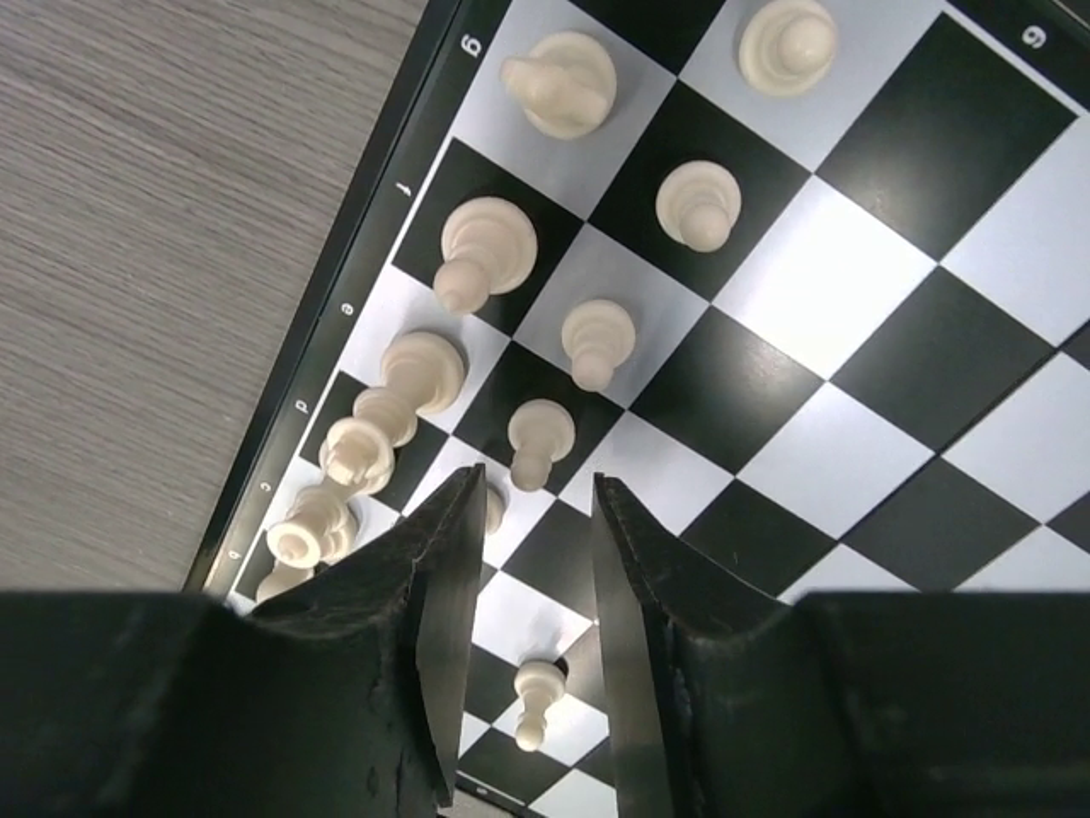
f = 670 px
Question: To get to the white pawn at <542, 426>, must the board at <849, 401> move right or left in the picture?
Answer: Left

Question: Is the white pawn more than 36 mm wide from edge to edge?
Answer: No

